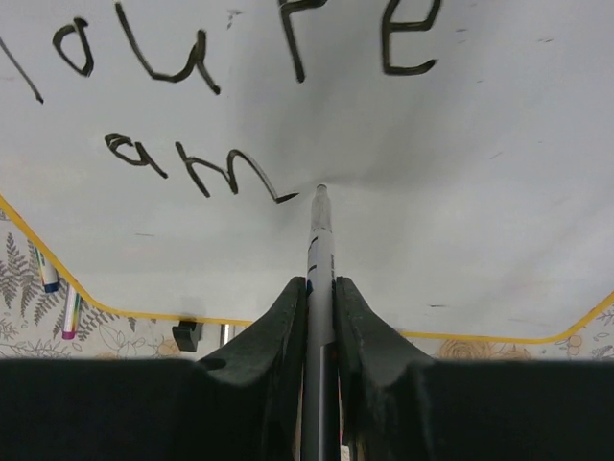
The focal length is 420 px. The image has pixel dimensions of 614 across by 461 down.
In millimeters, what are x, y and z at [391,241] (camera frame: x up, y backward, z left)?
(-6, -223, -46)

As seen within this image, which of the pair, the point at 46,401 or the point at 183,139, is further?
the point at 183,139

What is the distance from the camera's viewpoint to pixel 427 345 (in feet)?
1.077

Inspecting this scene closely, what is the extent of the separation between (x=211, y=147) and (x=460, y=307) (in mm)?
192

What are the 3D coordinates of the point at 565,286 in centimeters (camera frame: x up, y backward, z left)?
(-3.4, -24.4, -15.7)

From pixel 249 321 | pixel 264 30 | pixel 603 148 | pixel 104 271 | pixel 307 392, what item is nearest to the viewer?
pixel 307 392

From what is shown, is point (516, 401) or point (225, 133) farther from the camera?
point (225, 133)

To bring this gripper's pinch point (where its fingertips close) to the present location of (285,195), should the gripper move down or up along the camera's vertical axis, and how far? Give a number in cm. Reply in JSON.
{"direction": "up", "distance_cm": 3.7}

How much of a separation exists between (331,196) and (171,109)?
3.10 inches

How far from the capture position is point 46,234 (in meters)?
0.241

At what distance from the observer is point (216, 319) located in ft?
1.032

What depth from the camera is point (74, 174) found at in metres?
0.199

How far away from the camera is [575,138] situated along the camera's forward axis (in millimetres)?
160

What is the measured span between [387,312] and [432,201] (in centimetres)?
11.7

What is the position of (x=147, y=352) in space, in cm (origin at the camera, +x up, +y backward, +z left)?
(-10.0, -34.3, 13.1)

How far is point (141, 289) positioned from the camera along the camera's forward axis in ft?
0.934

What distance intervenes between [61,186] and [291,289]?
145 mm

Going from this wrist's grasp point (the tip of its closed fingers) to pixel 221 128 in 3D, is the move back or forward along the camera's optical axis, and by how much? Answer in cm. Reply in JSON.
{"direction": "forward", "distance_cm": 2.1}

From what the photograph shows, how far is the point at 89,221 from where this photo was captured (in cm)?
22.8

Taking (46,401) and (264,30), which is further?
(264,30)

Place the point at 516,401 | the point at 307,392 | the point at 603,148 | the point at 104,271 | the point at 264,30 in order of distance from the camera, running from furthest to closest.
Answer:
1. the point at 104,271
2. the point at 603,148
3. the point at 264,30
4. the point at 307,392
5. the point at 516,401

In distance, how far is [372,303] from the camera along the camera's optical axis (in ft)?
0.908

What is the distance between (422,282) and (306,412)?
0.174 m

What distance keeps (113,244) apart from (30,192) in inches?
1.96

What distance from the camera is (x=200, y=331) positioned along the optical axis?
0.336 metres

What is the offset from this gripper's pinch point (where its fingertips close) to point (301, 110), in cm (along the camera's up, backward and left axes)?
(6.6, -1.1, 0.7)

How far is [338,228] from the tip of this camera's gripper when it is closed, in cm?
7.2
